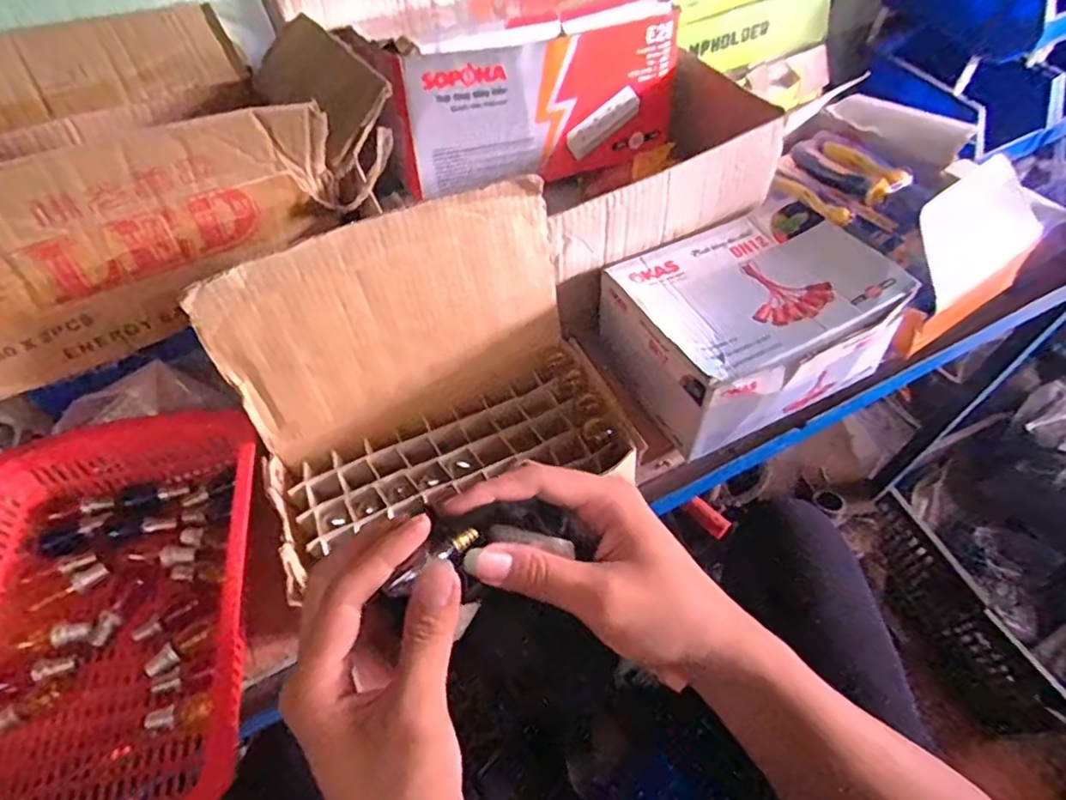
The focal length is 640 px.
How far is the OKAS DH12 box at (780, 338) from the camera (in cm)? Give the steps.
Edges: (636, 399), (904, 269)
Actual size ≈ 24.8 cm
Size in pixels = √((904 - 636)² + (399 - 269)²) = 298 px
Distance from the camera = focal length · actual size / size in pixels = 640 · 24.8 / 298 = 53.3 cm
